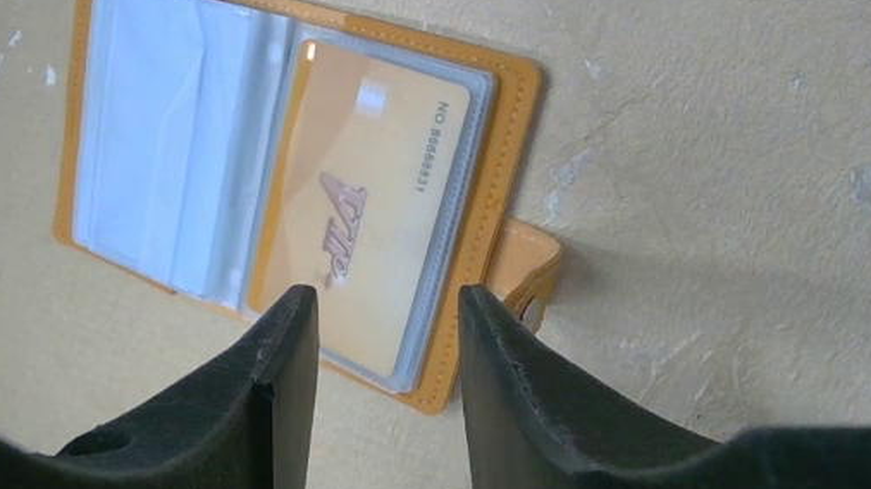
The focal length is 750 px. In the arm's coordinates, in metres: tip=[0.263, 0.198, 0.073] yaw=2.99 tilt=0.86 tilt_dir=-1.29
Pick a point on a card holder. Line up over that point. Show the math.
Card holder: at (296, 133)
Going straight down, the gripper lands at: (487, 251)
Error right in the picture ≈ -0.060 m
Error up in the picture ≈ 0.032 m
Picture right, in the arm's axes = (cos(yaw), sin(yaw)) = (cos(2.99), sin(2.99)) = (-0.989, 0.151)
Picture up, in the arm's axes = (-sin(yaw), cos(yaw)) = (-0.151, -0.989)
Move = error right · picture right + error up · picture up = -0.060 · (-0.989, 0.151) + 0.032 · (-0.151, -0.989) = (0.055, -0.041) m
Target = tip + move = (0.263, 0.198) + (0.055, -0.041) = (0.318, 0.157) m
Length of the move = √(0.055² + (-0.041)²) = 0.069 m
Lined up before the move (within 0.02 m)? 0.069 ≥ 0.02, so no
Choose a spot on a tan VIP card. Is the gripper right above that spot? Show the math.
Tan VIP card: at (377, 116)
Going straight down, the gripper lands at: (487, 251)
Error right in the picture ≈ -0.033 m
Error up in the picture ≈ 0.036 m
Picture right, in the arm's axes = (cos(yaw), sin(yaw)) = (cos(2.99), sin(2.99)) = (-0.989, 0.151)
Picture up, in the arm's axes = (-sin(yaw), cos(yaw)) = (-0.151, -0.989)
Move = error right · picture right + error up · picture up = -0.033 · (-0.989, 0.151) + 0.036 · (-0.151, -0.989) = (0.027, -0.041) m
Target = tip + move = (0.263, 0.198) + (0.027, -0.041) = (0.290, 0.157) m
Length of the move = √(0.027² + (-0.041)²) = 0.049 m
Lined up (within 0.02 m)? 0.049 ≥ 0.02, so no
